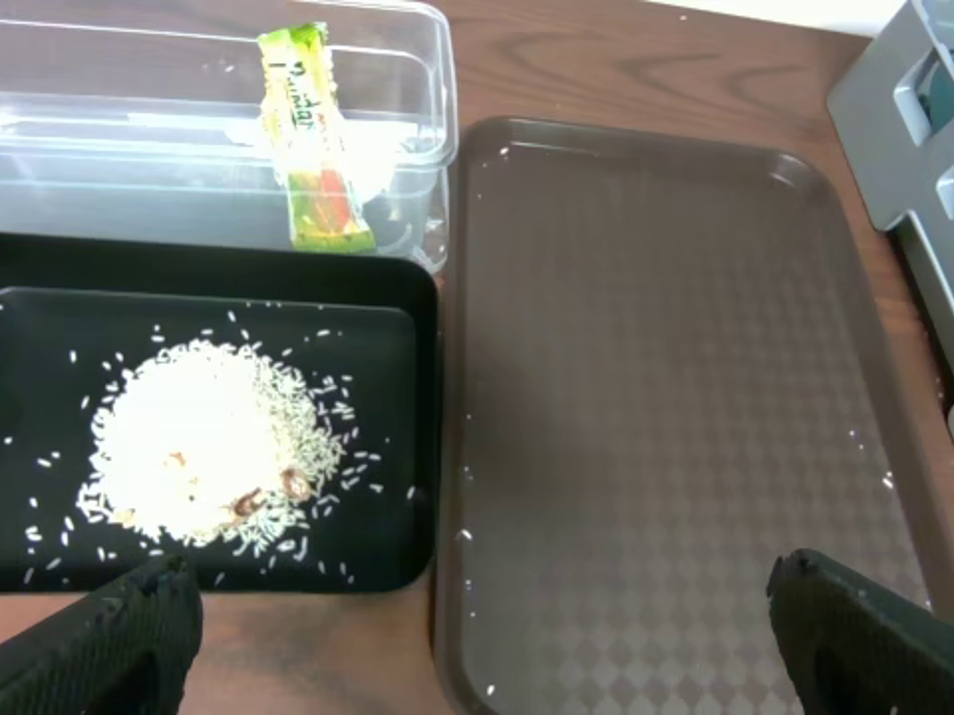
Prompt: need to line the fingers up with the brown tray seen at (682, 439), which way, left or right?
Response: Right.

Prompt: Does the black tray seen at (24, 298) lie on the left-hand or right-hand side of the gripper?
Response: Left.

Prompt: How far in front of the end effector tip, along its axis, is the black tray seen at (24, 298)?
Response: Roughly 11.0 in.

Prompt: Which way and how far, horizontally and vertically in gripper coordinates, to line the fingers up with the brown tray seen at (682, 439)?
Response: Right: 4.8 in and down: 5.7 in.

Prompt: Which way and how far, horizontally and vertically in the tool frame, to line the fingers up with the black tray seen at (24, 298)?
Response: Left: 10.5 in and down: 2.4 in.

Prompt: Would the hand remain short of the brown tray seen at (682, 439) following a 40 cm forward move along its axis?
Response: No.

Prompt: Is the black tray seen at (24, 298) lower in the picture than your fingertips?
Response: No.

